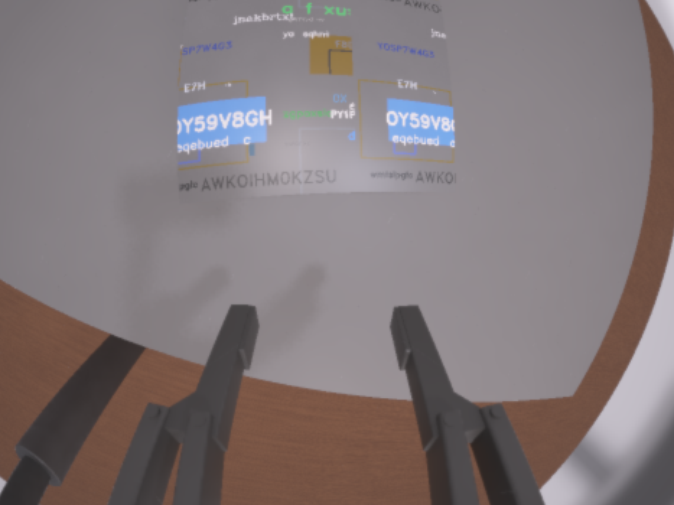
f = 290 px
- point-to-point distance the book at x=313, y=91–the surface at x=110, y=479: 269 centimeters
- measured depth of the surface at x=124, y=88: 14 centimeters
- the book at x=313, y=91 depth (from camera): 14 centimeters
